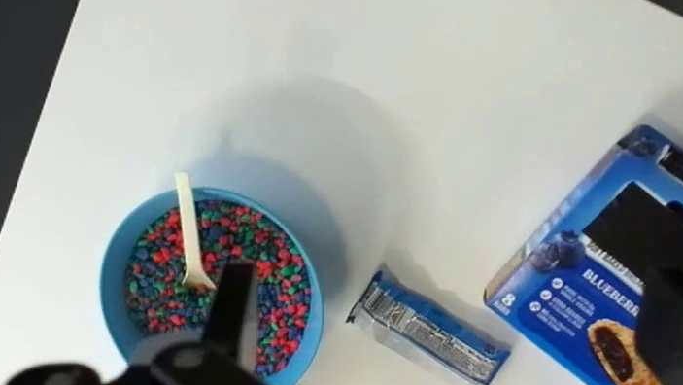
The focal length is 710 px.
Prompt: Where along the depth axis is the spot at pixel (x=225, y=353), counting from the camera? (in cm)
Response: Looks like 11.7 cm.

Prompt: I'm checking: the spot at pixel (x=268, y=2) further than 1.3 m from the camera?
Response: No

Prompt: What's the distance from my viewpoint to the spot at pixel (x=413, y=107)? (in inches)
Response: The spot at pixel (x=413, y=107) sits about 21.0 in away.

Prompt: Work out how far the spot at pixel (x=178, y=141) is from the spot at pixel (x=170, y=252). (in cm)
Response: roughly 9.2 cm

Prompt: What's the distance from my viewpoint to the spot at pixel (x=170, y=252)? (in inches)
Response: Estimated at 21.5 in.

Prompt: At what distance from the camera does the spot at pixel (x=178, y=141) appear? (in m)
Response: The depth is 0.574 m.

